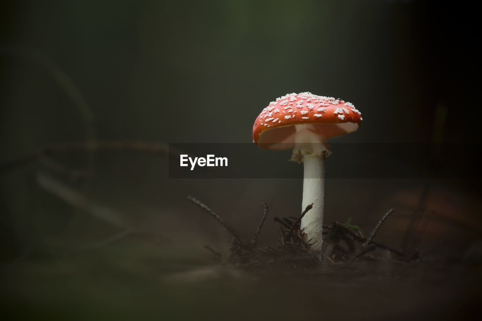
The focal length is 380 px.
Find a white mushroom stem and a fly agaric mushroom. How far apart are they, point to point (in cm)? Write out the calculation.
White mushroom stem: pixel (311, 178), depth ≈ 32.9 cm
Fly agaric mushroom: pixel (306, 143), depth ≈ 33.5 cm
Difference across the image ≈ 3.1 cm
Depth difference = 33.5 − 32.9 = 0.6 cm
Total distance = √(difference across the image² + depth difference²) = √(3.1² + 0.6²) = 3.2 cm
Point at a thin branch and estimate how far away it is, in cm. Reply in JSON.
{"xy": [217, 218], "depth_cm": 26.4}
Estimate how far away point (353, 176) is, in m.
0.457
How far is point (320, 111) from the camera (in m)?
0.284
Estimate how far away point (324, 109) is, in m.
0.283
